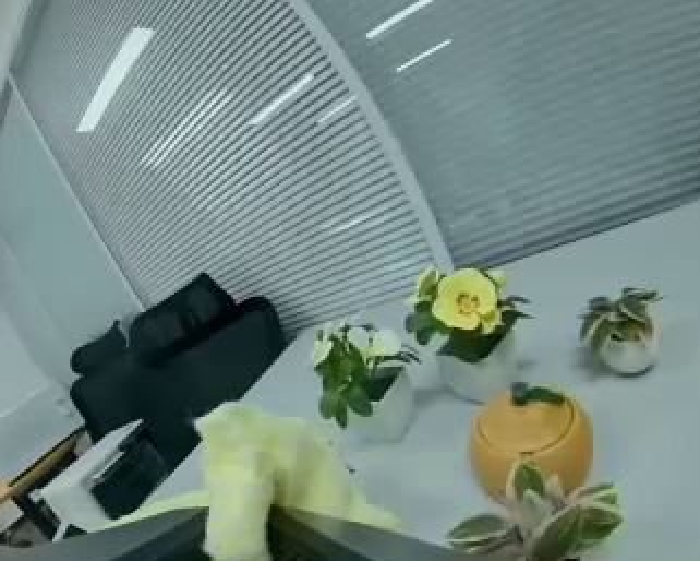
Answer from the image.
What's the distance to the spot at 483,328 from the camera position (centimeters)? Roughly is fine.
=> About 31cm.
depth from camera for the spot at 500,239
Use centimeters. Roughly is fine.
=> About 74cm.
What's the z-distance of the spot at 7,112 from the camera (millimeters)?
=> About 1053mm.
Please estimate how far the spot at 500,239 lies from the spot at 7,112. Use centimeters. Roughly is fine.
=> About 218cm.
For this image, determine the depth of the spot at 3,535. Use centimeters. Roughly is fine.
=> About 122cm.
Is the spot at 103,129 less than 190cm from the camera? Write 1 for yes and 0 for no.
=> 1
